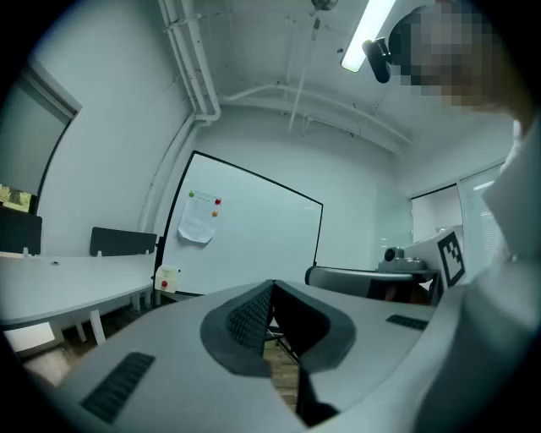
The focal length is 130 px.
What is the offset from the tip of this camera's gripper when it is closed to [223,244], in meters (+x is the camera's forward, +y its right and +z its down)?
(0.652, -0.304, 0.125)

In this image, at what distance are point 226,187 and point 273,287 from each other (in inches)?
31.46

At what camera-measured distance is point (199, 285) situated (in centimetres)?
66.4

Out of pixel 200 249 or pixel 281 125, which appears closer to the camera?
pixel 200 249

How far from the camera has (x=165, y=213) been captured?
1.43 m

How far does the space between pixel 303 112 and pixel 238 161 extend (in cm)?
130.0

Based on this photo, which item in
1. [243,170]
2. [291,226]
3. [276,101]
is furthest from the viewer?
[276,101]

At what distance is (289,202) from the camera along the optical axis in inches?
40.68

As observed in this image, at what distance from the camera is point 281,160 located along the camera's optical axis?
186.8 cm

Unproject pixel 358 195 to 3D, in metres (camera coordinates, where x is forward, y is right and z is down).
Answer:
(1.923, 1.503, -0.353)

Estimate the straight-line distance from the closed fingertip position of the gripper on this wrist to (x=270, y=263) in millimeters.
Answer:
845

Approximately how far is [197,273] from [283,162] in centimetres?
178.6

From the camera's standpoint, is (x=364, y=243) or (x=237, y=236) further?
(x=364, y=243)

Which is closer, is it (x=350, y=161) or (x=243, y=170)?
(x=243, y=170)

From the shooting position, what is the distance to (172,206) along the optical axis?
25.15 inches

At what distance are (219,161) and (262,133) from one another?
1.55 m

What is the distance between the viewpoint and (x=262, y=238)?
2.930ft

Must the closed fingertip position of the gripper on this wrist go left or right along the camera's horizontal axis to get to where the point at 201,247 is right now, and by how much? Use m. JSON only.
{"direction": "left", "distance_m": 0.422}

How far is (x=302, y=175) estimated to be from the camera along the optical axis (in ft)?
6.10

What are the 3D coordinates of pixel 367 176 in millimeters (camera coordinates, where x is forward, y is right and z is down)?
(2023, 1819, -758)

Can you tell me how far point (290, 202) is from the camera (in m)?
1.04

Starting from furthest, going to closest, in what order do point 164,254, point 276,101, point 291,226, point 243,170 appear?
point 276,101 → point 291,226 → point 243,170 → point 164,254

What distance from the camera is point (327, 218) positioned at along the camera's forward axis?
1.79 m

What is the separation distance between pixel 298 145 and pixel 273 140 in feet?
1.41

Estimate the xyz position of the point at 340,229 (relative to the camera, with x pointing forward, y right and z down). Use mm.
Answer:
(1784, 1045, 200)

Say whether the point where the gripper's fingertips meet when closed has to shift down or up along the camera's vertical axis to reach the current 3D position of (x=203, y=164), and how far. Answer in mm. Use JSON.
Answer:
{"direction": "up", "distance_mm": 390}

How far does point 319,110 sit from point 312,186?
1346 millimetres
